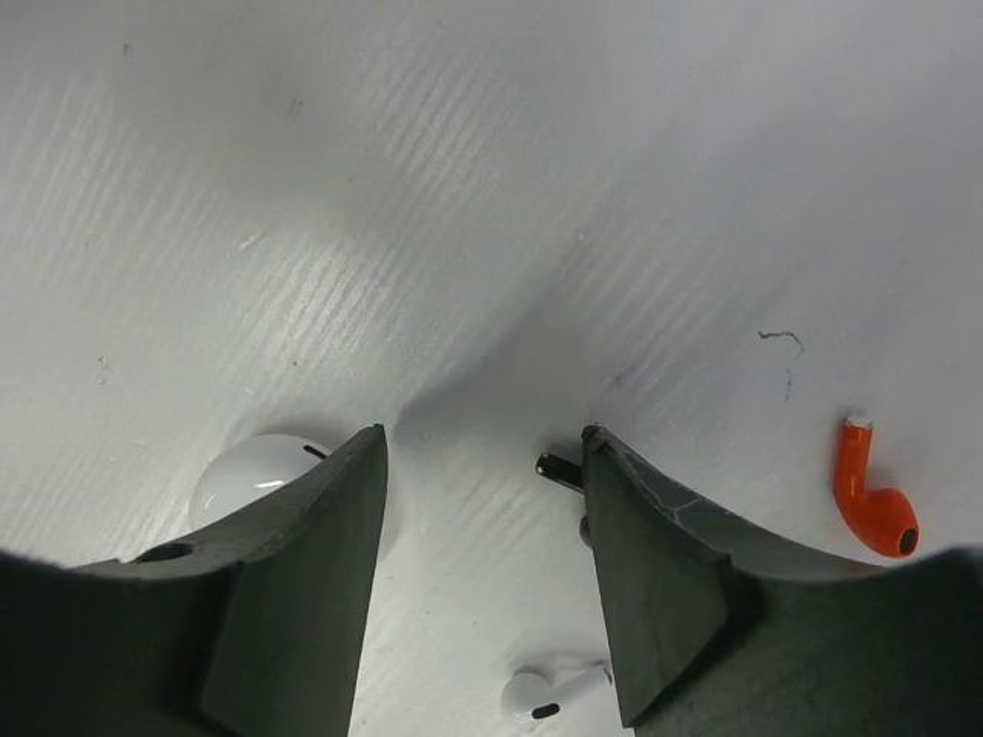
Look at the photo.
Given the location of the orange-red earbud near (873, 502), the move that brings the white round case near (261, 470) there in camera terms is 146 mm right, 5 mm down and 13 mm back.
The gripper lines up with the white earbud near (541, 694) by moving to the right.
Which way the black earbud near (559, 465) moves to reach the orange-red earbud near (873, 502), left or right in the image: right.
